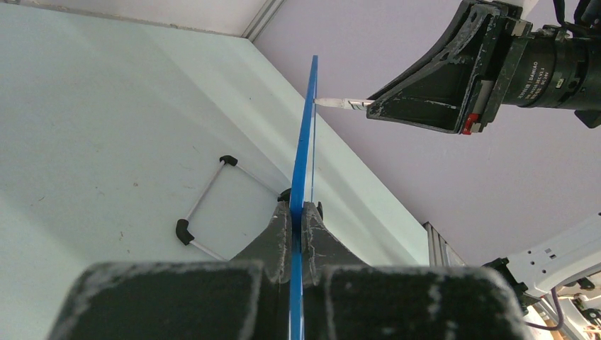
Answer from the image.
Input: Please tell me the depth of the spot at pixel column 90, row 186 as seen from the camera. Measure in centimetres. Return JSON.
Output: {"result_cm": 26.3}
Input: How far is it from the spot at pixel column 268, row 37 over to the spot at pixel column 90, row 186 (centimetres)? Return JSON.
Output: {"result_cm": 69.0}
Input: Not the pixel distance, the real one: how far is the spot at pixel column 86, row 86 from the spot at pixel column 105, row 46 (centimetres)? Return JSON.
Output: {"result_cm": 9.7}
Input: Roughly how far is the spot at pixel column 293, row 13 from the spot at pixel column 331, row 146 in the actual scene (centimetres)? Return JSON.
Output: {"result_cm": 37.1}
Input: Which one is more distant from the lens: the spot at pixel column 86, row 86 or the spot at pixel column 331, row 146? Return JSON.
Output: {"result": "spot at pixel column 331, row 146"}
